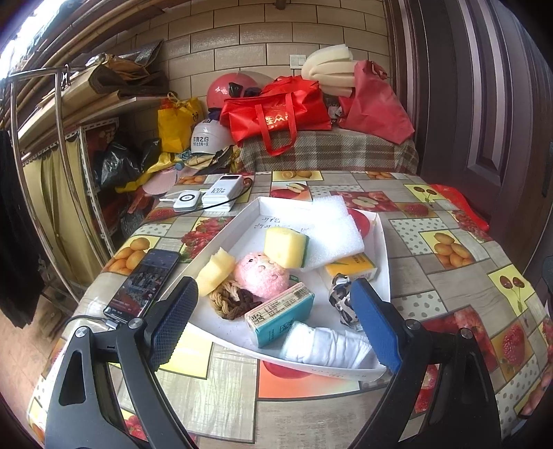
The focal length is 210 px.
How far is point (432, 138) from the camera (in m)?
0.652
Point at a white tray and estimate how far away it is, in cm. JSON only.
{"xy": [380, 242], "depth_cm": 31.6}
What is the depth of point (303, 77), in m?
0.714
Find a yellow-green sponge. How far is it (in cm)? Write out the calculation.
Position in the image: (285, 247)
Edge pixels: (281, 266), (288, 228)
Span in pixels = sqrt((288 - 281)^2 + (266 - 228)^2) = 39 px
True span: about 4.7 cm
Distance = focal length * true span / span in pixels = 210 * 4.7 / 39 = 25.3 cm
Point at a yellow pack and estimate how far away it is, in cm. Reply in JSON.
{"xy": [350, 267], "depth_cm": 26.7}
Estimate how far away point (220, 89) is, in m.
0.745
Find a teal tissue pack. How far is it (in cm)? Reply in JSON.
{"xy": [280, 313], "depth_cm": 19.0}
